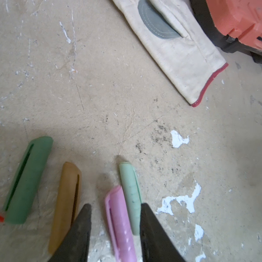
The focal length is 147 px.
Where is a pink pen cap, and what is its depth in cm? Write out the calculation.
Pixel: (119, 224)
Opposite edges: (107, 227), (129, 223)
Size in the image = √((129 - 107)² + (227 - 223)²) = 22 px
Physical size ≈ 1.9 cm
Distance from the camera = focal length · physical size / size in the image = 147 · 1.9 / 22 = 12.7 cm
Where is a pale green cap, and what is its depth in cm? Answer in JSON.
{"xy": [130, 192], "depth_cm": 13.1}
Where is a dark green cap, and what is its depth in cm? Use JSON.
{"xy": [27, 179], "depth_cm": 10.3}
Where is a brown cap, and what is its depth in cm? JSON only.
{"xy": [65, 204], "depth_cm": 10.9}
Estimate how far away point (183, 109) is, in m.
0.201
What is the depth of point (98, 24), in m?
0.180
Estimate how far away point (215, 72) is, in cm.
23.7
